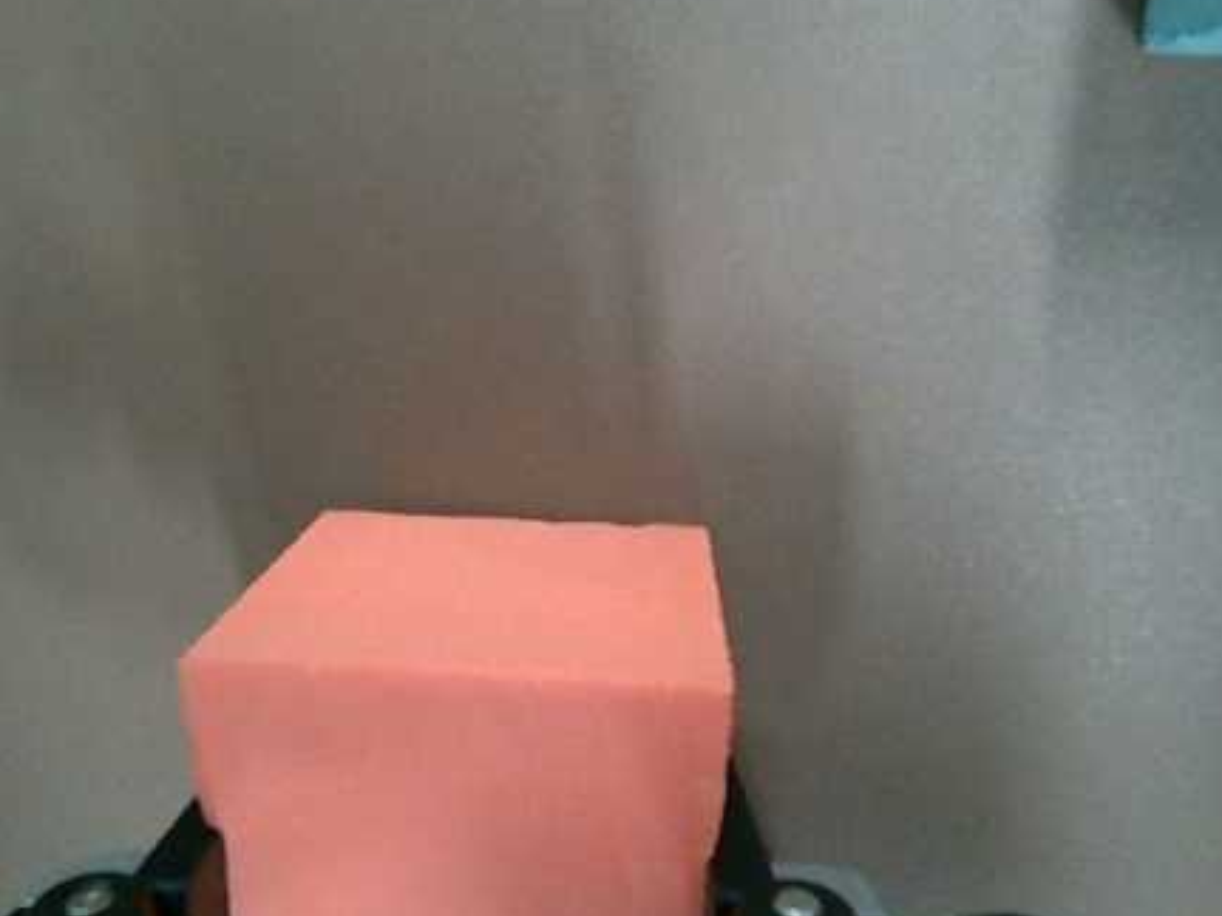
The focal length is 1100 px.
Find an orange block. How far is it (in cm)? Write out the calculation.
Position in the image: (463, 718)
Endpoints: (202, 801), (721, 801)
Apparent size = 721 - 202 = 519 px
True size ≈ 5.7 cm
Depth = focal length × true size / apparent size = 1100 × 5.7 / 519 = 12.1 cm
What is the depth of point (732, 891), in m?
0.120
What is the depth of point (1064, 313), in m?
0.158
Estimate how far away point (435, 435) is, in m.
0.177
